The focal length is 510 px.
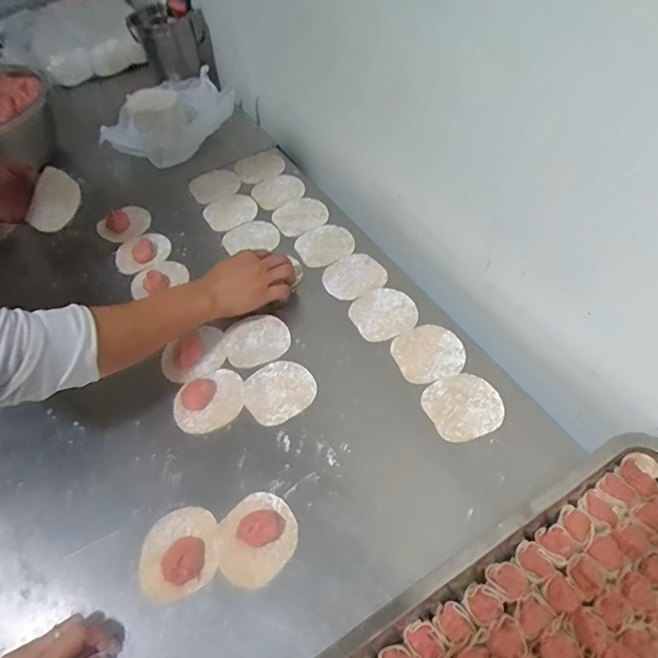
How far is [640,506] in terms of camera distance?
460 millimetres

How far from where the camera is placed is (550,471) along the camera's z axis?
519 millimetres

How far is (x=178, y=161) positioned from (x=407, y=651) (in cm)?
81.7

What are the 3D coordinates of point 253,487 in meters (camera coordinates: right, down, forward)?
(-0.079, 0.167, 0.533)

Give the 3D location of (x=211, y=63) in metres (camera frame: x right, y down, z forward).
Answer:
(-0.253, -0.571, 1.090)

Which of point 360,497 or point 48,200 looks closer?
point 360,497

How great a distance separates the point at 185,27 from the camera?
3.156 feet

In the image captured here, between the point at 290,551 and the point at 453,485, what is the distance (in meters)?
0.18

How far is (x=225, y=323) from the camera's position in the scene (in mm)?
660

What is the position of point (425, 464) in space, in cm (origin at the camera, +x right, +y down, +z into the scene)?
(10.3, 14.5, 53.9)

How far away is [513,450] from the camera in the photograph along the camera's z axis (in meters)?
0.54

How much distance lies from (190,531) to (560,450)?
1.285 feet

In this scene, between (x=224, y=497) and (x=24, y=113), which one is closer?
(x=224, y=497)

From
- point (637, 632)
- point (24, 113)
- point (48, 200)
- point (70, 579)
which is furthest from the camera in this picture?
point (24, 113)

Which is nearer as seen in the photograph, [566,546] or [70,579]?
[566,546]

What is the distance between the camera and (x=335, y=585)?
1.567 feet

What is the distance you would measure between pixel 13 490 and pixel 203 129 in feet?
2.16

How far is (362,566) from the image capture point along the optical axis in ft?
1.60

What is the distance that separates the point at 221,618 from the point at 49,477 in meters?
0.26

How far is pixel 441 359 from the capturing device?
612mm

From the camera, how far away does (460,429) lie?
55.3cm

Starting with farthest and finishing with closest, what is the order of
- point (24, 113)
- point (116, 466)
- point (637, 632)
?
point (24, 113), point (116, 466), point (637, 632)

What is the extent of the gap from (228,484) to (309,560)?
0.12 meters
